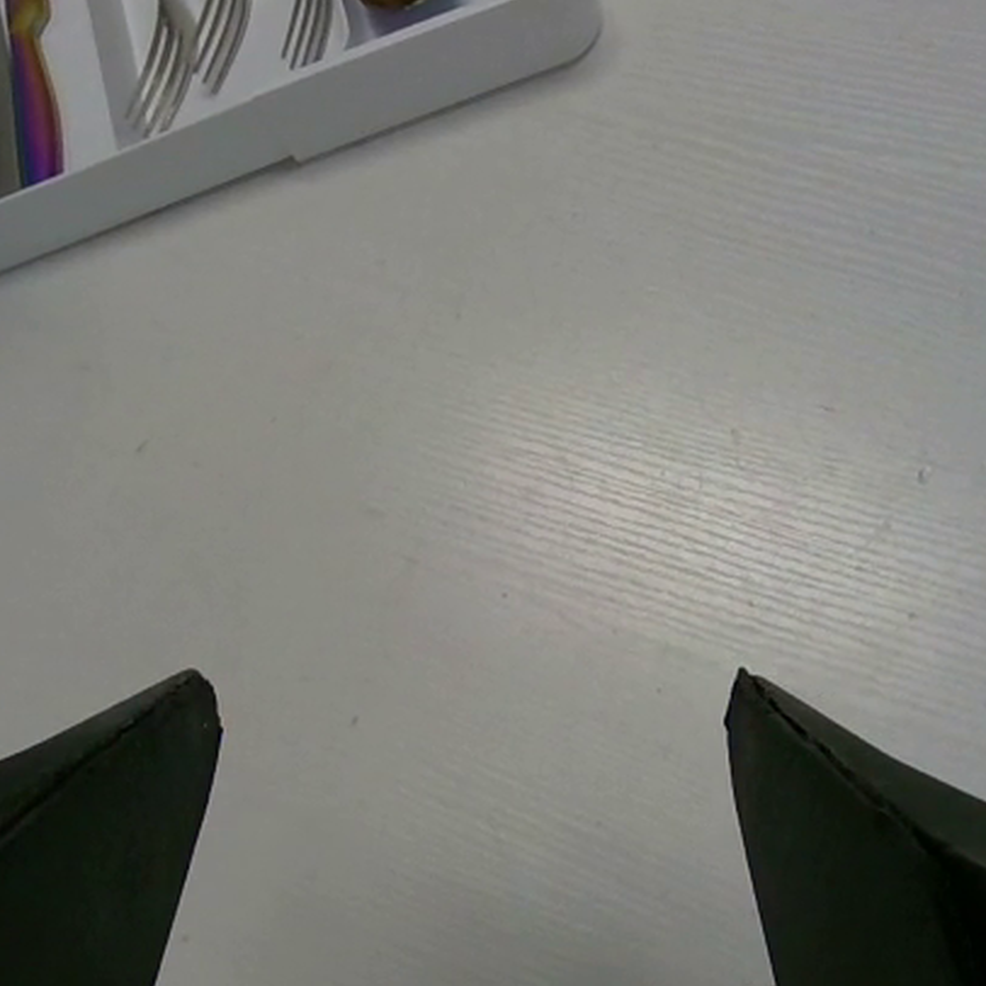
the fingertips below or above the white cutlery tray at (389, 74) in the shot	below
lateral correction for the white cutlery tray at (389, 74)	left
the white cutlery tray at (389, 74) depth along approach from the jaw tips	293 mm
